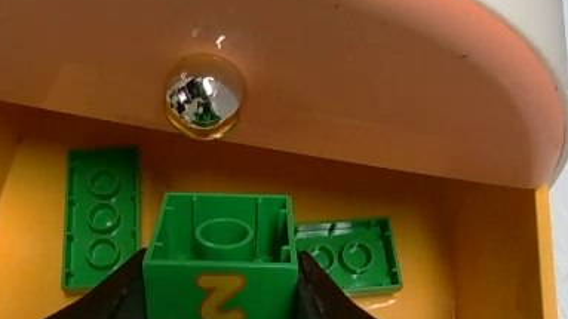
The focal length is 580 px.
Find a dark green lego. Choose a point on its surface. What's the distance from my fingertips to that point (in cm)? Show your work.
Where the fingertips would meet: pixel (224, 265), depth ≈ 14.9 cm
Dark green lego: pixel (103, 206), depth ≈ 24.9 cm
Forward = object depth − fingertip depth = 24.9 − 14.9 = 10.0 cm
Right of the fingertips ≈ -5.6 cm
Down from the fingertips ≈ -1.4 cm
Total distance = √(forward² + right² + down²) = √(10.0² + (-5.6)² + (-1.4)²) = 11.5 cm
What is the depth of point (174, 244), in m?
0.136
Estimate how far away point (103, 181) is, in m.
0.254
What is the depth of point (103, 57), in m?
0.160
